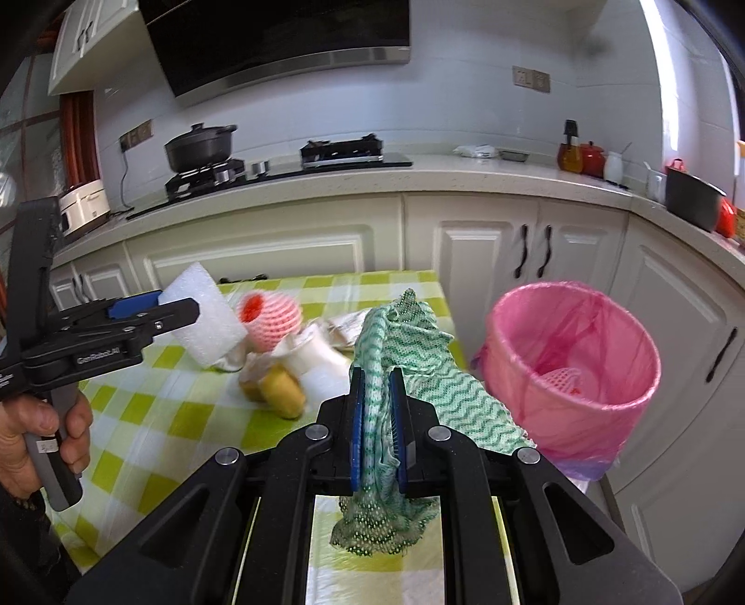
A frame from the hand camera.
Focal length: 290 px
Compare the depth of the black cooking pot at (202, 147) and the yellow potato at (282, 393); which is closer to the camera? the yellow potato
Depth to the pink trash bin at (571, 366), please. ~39.2 cm
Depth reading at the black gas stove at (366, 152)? ~65.2 cm
